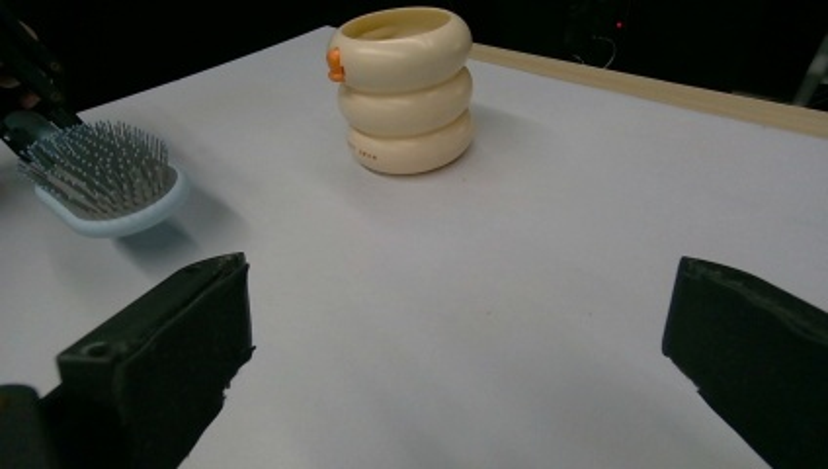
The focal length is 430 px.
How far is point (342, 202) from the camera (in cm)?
31.3
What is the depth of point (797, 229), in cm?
24.1
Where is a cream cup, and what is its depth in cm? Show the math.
Pixel: (397, 49)
Endpoints: (329, 50), (467, 50)
Span in pixels = 467 - 329 = 138 px
Real span: about 9.3 cm
Distance from the camera = focal length * real span / span in pixels = 430 * 9.3 / 138 = 29.0 cm
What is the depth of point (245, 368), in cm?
21.4
